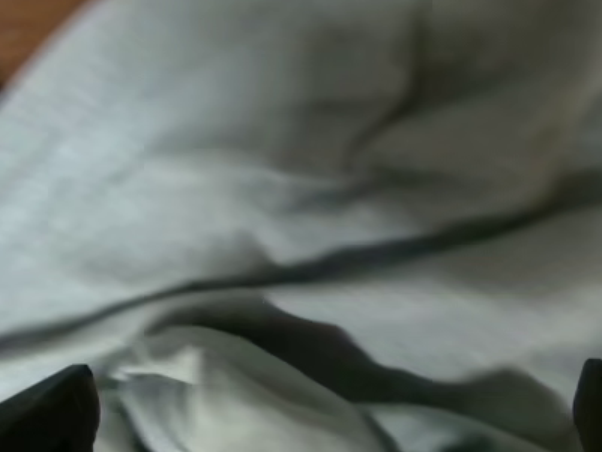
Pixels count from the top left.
Measured from the camera, the surface at [50, 386] is 85 millimetres away.
Measured from the camera, the surface at [506, 144] is 166 millimetres away.
From where the picture was taken, the surface at [108, 8] is about 192 millimetres away.
